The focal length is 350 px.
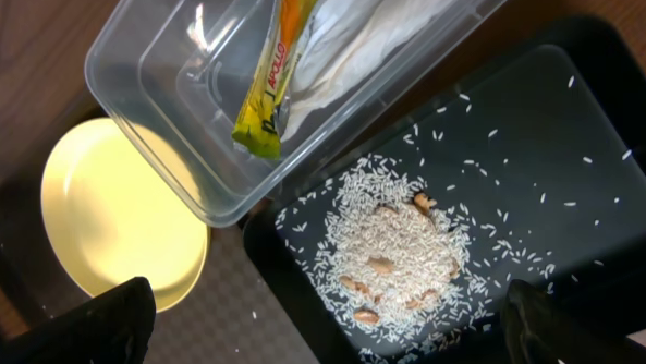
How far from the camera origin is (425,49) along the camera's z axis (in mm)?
240

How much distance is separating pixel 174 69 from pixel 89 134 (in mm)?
115

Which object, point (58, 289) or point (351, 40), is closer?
point (351, 40)

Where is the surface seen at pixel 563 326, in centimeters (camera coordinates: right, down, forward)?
(4.9, 2.9, 7.1)

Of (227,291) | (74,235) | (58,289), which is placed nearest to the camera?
(227,291)

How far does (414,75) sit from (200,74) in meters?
0.172

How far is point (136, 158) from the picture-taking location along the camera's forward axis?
325 millimetres

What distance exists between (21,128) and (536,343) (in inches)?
18.41

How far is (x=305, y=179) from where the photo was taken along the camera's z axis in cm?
28.8

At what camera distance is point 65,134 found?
32.4 cm

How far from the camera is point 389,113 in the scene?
10.29 inches

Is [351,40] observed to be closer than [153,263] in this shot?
Yes

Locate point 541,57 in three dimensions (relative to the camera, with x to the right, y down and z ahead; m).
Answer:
(0.143, -0.082, 0.229)

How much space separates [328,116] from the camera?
26.2 cm

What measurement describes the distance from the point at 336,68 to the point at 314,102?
2.9 cm

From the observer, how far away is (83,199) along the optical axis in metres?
0.352

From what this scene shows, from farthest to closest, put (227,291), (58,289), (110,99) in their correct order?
(58,289), (227,291), (110,99)

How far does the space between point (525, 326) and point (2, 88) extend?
485 mm

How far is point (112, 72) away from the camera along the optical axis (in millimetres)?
211

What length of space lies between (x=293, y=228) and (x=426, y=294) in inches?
4.69

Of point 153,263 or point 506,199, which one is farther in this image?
point 153,263

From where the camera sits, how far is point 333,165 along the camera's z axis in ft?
0.913

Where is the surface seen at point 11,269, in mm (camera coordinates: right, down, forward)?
(-357, 101, 403)
